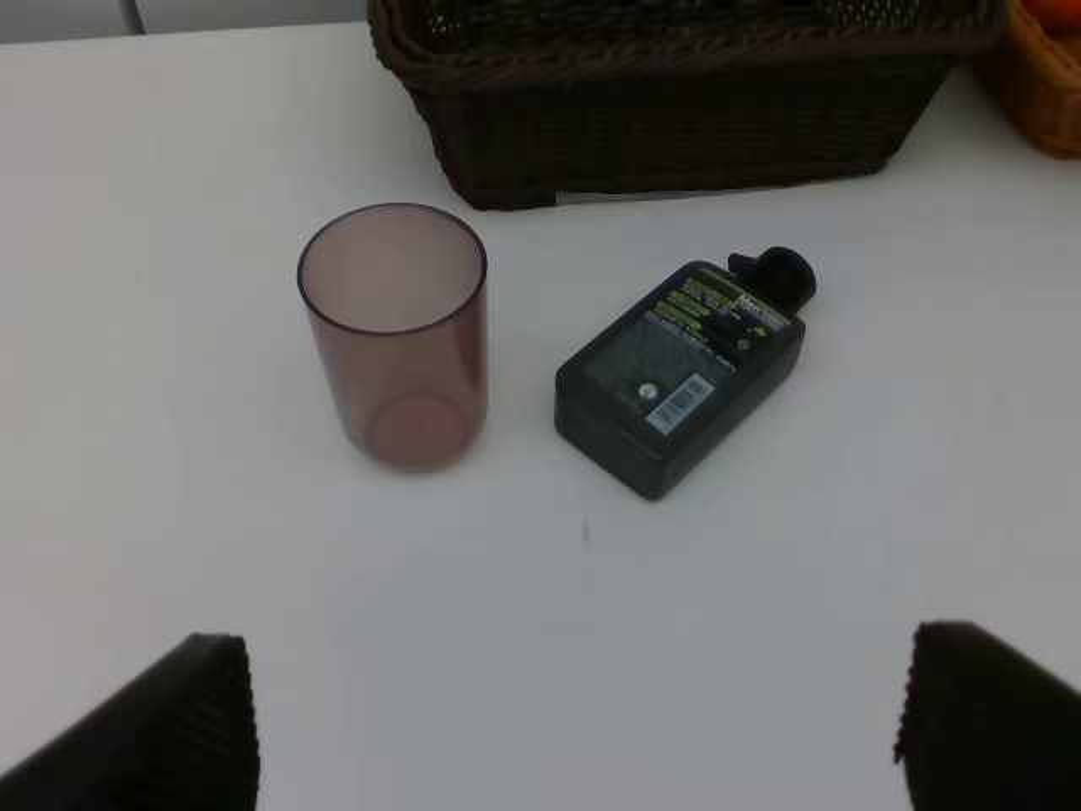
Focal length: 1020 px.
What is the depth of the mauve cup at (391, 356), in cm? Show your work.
True size: about 10.6 cm
Edges: (391, 205), (391, 465)
Apparent size = 465 - 205 = 260 px
Distance from the camera = focal length * true size / apparent size = 1020 * 10.6 / 260 = 41.6 cm
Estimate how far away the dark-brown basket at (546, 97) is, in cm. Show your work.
True size: about 25.0 cm
Edges: (416, 104), (924, 104)
Apparent size = 924 - 416 = 508 px
Distance from the camera = focal length * true size / apparent size = 1020 * 25.0 / 508 = 50.2 cm
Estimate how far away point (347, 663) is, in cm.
38.4
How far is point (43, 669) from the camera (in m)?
0.38
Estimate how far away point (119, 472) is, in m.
0.43
